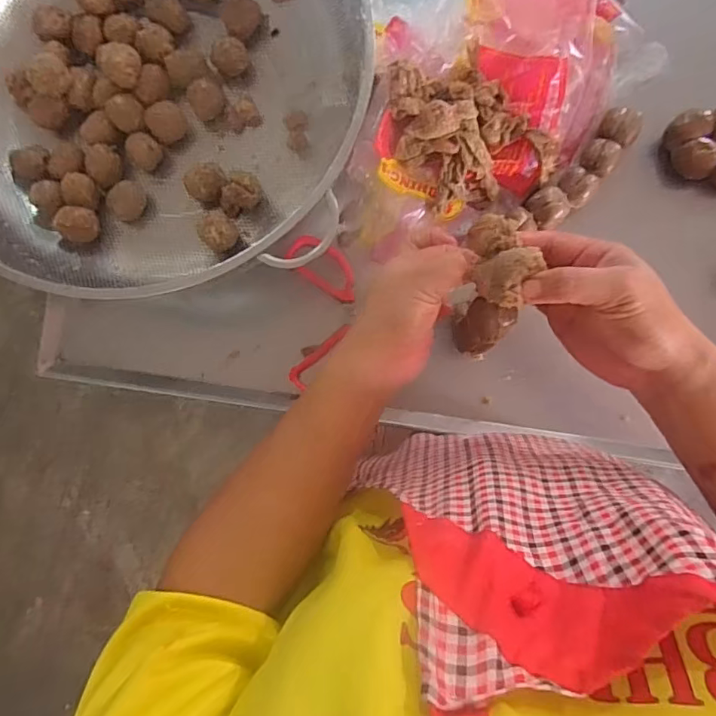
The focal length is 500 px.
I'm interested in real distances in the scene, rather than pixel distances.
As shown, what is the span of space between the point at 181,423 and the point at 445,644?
1.214 meters

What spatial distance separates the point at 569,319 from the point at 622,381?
5.3 centimetres

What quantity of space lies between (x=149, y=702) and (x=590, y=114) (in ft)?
1.781

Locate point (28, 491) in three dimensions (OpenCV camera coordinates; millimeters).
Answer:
(-878, 356, 1342)

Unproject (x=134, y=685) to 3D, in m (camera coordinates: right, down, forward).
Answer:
(-0.101, 0.149, 0.229)

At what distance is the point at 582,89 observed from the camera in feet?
1.468

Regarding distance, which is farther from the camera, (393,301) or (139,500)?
(139,500)

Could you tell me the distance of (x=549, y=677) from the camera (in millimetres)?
184

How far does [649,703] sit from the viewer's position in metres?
0.183

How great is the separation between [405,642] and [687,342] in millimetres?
233

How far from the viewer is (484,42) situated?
456mm

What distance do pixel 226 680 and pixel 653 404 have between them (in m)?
0.292

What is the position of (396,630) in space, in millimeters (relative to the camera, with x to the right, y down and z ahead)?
(16, 110, 203)

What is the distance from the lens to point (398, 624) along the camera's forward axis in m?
0.205

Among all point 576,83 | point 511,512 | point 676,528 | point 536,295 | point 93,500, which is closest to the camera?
point 676,528

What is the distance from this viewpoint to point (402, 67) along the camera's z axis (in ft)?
1.408

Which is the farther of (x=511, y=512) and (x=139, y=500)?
(x=139, y=500)

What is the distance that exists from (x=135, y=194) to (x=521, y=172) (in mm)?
360

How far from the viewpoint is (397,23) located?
46.0cm

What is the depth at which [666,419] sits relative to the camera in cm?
32.0

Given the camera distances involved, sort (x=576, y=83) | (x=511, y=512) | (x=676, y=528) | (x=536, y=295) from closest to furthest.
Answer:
(x=676, y=528) → (x=511, y=512) → (x=536, y=295) → (x=576, y=83)

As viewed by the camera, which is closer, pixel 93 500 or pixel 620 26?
pixel 620 26

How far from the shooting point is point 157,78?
48.4 cm
